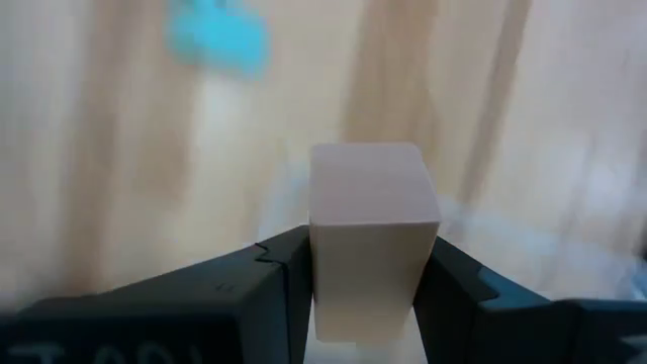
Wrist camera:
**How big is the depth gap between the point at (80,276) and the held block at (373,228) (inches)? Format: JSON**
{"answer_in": 5.5}

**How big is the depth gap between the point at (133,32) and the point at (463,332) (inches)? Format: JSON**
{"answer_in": 5.2}

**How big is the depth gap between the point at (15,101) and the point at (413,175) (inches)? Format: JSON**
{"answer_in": 4.5}

